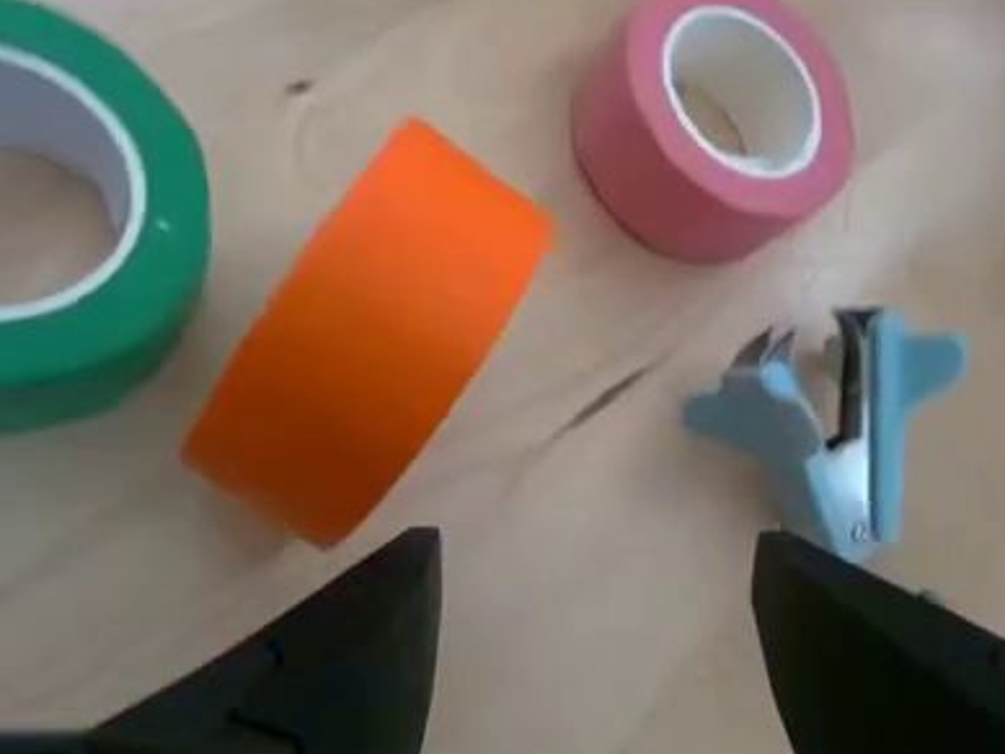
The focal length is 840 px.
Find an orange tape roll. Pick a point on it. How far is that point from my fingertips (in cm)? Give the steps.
Where the fingertips would meet: pixel (609, 572), depth ≈ 10.9 cm
Orange tape roll: pixel (362, 352), depth ≈ 9.8 cm
Forward = object depth − fingertip depth = 9.8 − 10.9 = -1.1 cm
Right of the fingertips ≈ -3.0 cm
Down from the fingertips ≈ -2.8 cm
Total distance = √(forward² + right² + down²) = √((-1.1)² + (-3.0)² + (-2.8)²) = 4.2 cm
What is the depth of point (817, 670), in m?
0.09
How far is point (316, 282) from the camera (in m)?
0.10
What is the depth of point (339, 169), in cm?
16.5
